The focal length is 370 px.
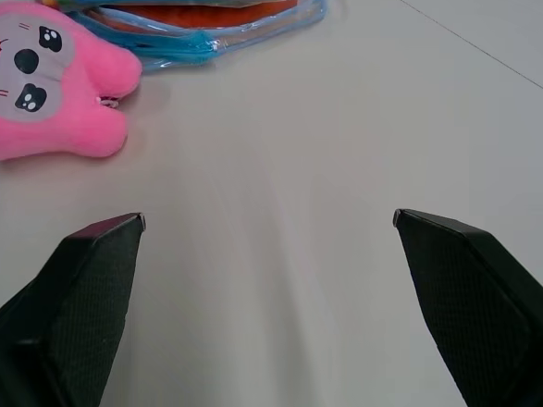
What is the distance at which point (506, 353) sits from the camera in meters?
0.063

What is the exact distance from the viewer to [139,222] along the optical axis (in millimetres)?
100

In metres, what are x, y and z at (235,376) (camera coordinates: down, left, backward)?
(0.084, 0.018, -0.177)

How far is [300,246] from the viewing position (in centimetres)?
21.2

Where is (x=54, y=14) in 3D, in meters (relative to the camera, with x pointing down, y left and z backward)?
(-0.110, 0.126, -0.204)

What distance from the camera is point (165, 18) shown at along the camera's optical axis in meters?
0.261

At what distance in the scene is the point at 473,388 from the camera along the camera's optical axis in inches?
2.80

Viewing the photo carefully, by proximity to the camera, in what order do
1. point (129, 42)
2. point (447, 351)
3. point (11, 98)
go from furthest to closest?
1. point (129, 42)
2. point (11, 98)
3. point (447, 351)

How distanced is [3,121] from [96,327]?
0.164 meters

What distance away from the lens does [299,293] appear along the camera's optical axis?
0.200m

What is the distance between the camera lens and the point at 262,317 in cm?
19.2

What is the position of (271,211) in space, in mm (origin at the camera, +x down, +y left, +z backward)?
(4, 0, -223)

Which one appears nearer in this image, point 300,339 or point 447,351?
point 447,351

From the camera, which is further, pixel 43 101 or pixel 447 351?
pixel 43 101

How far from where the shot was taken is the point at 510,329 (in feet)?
0.205

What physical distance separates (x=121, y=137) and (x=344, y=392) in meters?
0.186

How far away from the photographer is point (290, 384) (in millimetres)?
177

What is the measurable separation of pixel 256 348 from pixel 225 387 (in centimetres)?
2.3

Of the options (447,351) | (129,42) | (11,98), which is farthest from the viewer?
(129,42)

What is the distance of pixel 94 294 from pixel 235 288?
135 millimetres

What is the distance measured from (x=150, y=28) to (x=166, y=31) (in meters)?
0.011
